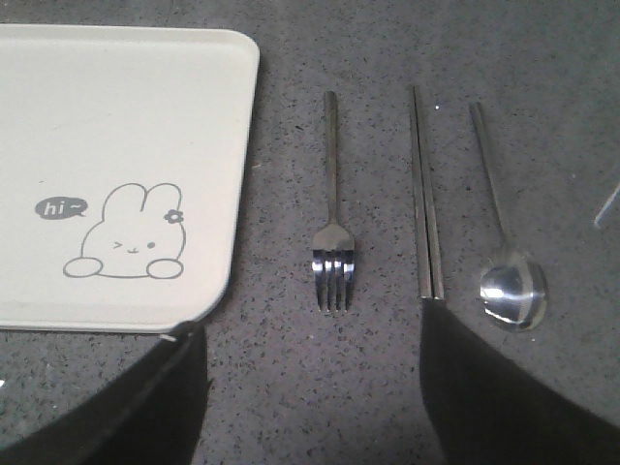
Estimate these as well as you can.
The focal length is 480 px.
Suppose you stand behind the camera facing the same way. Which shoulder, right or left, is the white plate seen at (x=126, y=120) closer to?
Left.
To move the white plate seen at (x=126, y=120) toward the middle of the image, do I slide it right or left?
Right.
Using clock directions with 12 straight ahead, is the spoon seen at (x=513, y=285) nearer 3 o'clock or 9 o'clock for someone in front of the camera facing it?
9 o'clock.
